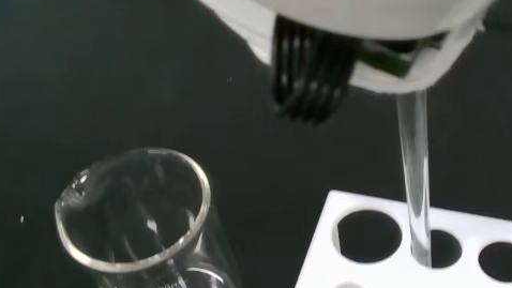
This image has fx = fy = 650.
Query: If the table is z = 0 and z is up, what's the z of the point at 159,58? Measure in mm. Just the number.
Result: 0
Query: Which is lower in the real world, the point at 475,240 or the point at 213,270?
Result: point at 213,270
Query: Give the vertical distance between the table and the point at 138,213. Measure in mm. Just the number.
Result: 62
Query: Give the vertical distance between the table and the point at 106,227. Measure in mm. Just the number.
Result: 67
